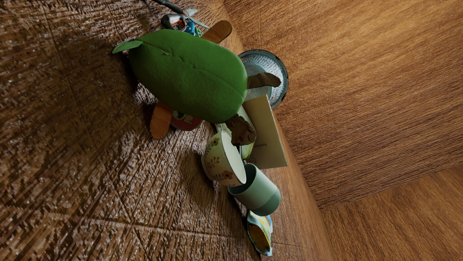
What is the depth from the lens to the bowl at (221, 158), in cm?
65.9
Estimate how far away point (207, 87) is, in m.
0.470
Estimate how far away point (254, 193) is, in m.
0.721
